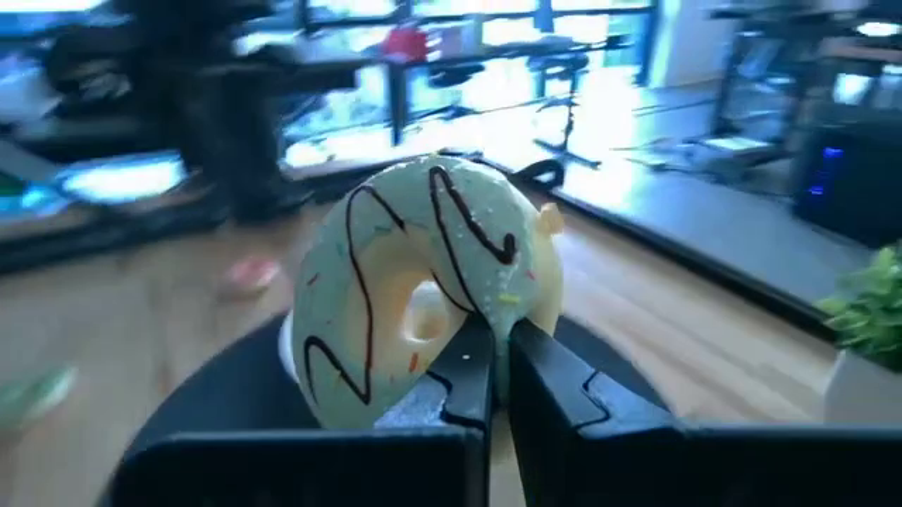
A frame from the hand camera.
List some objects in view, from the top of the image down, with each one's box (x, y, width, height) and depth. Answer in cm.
1. black computer tower: [793, 121, 109, 125], 244.7 cm
2. green potted plant: [820, 246, 82, 178], 29.3 cm
3. green object: [819, 246, 83, 127], 27.8 cm
4. green object: [0, 368, 75, 63], 33.6 cm

